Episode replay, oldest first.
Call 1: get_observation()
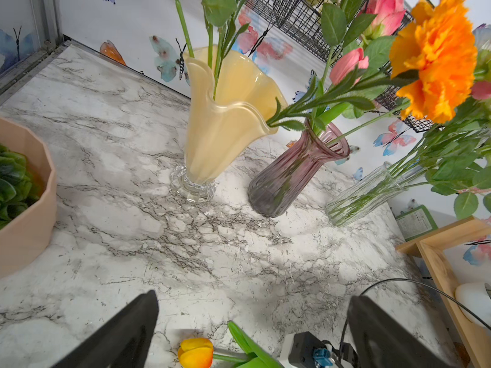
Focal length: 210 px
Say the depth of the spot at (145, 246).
approximately 32.1 centimeters
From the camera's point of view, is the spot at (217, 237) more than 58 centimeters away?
nope
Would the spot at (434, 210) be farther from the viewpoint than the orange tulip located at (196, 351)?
yep
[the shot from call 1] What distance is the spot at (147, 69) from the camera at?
approximately 53.4 centimeters
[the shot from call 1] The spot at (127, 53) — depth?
approximately 50.7 centimeters
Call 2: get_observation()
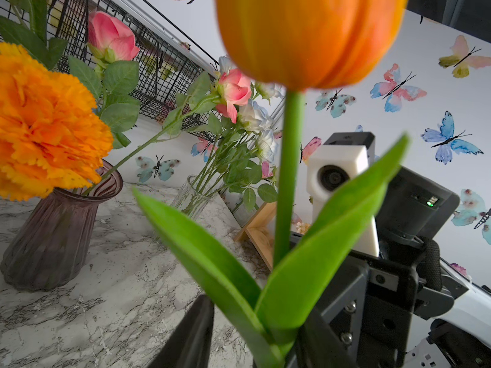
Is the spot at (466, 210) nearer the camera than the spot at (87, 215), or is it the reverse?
the spot at (87, 215)
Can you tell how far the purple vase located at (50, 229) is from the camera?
approximately 29.9 centimeters
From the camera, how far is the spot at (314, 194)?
approximately 12.2 centimeters
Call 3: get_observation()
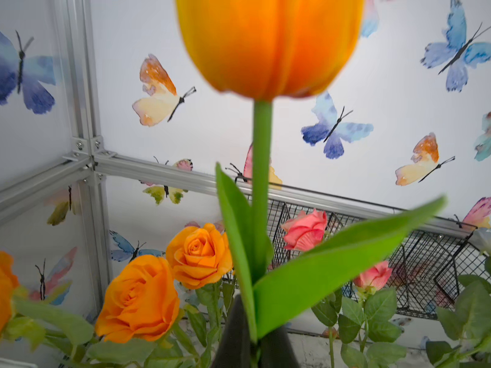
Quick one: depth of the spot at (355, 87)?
approximately 37.4 centimeters
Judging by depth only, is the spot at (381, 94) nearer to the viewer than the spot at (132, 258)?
yep
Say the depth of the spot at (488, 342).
approximately 26.4 centimeters
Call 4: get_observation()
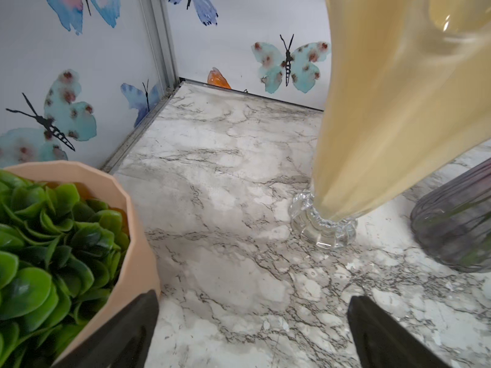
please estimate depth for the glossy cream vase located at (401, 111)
approximately 10.3 centimeters
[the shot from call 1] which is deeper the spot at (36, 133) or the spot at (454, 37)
the spot at (36, 133)
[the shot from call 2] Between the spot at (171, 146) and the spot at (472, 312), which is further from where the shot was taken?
the spot at (171, 146)
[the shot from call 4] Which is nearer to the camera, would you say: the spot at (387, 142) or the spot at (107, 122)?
the spot at (387, 142)
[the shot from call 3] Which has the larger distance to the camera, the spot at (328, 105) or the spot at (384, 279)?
the spot at (328, 105)
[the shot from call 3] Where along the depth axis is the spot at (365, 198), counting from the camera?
approximately 46.4 centimeters
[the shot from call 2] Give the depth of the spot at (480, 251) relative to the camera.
approximately 52.8 centimeters
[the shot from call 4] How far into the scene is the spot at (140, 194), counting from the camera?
approximately 28.8 centimeters
